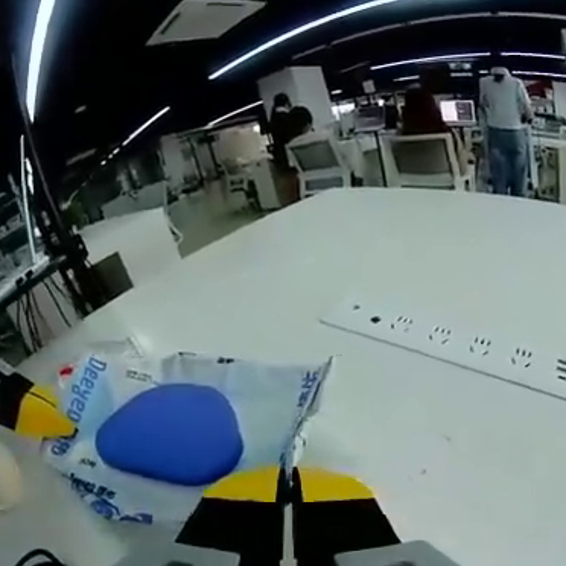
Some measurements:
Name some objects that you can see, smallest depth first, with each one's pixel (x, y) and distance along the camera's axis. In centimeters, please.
- white office chair: [428, 162]; 160.3 cm
- computer monitor: [455, 113]; 218.4 cm
- white office chair: [320, 163]; 238.7 cm
- computer monitor: [368, 117]; 278.1 cm

